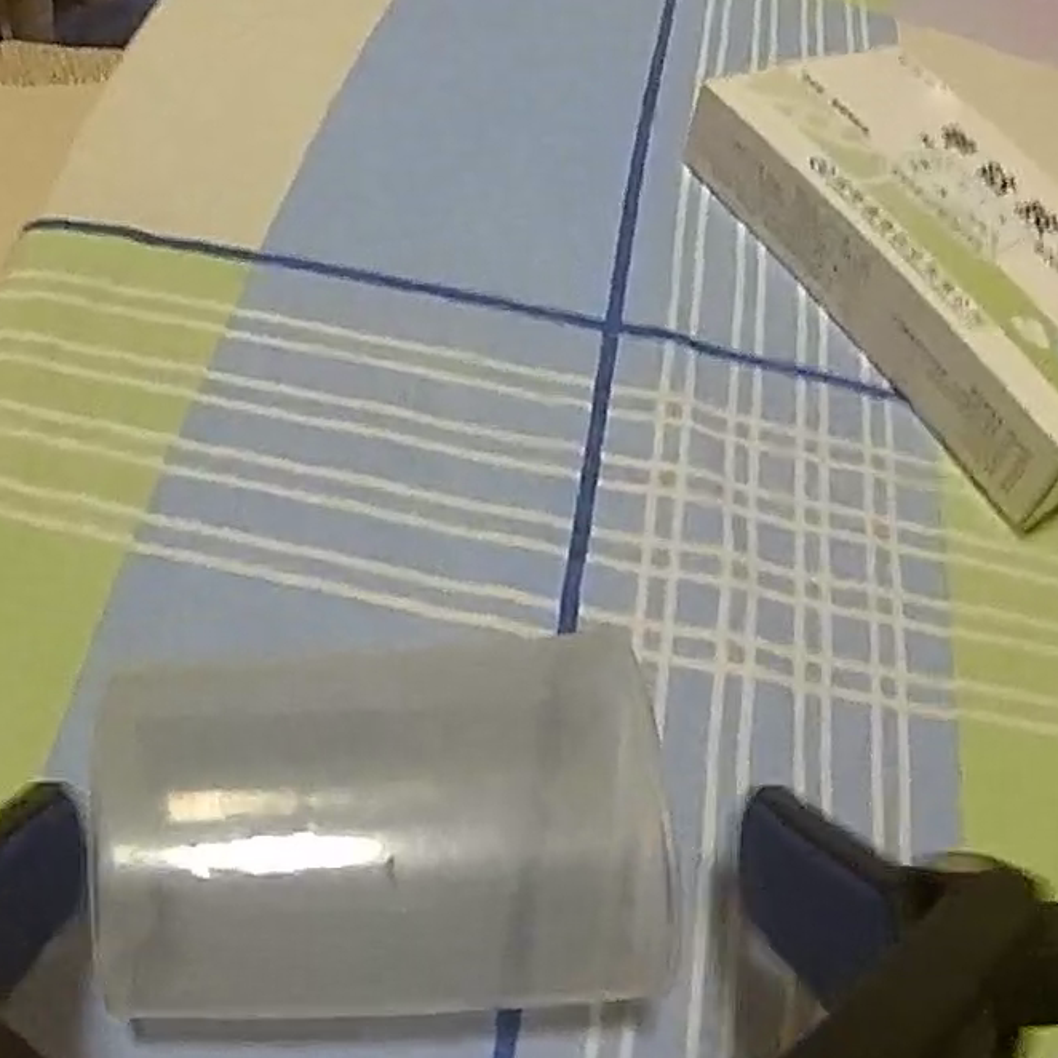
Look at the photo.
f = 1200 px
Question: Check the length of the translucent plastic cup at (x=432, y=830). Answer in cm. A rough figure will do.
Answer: 7 centimetres

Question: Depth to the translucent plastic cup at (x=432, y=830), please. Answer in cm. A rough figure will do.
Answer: 13 centimetres

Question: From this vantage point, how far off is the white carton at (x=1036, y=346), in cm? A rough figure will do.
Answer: 21 centimetres

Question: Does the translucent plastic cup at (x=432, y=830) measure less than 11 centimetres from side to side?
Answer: yes

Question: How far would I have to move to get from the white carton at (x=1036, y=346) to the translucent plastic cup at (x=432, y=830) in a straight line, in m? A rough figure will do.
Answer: 0.16 metres

